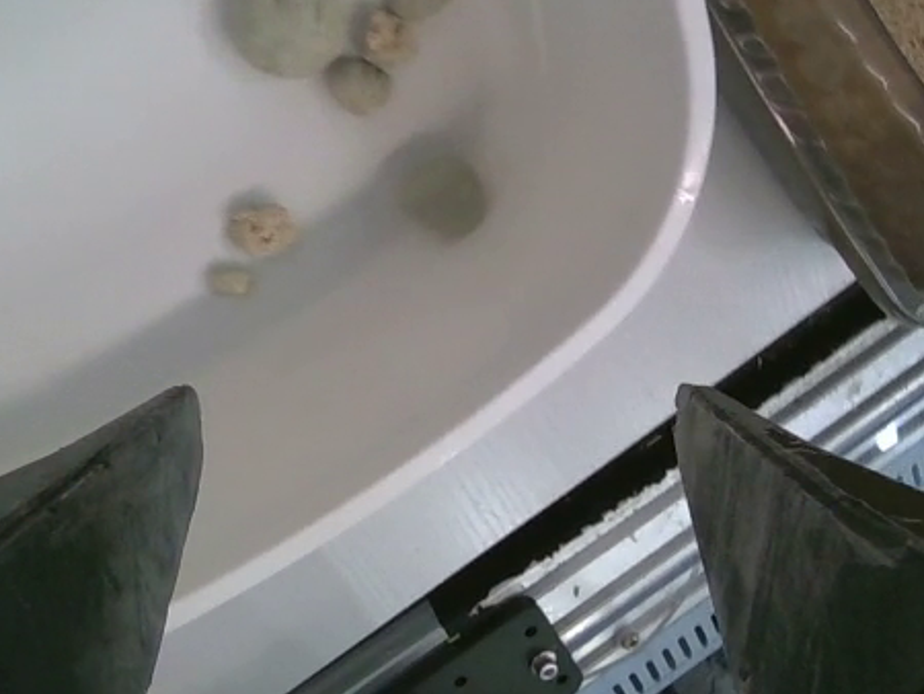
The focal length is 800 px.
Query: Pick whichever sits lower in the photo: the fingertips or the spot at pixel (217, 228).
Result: the fingertips
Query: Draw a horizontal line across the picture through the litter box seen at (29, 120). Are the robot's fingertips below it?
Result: yes
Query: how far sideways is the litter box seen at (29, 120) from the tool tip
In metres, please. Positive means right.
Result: -0.128
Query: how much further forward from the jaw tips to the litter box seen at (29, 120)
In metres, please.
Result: 0.122
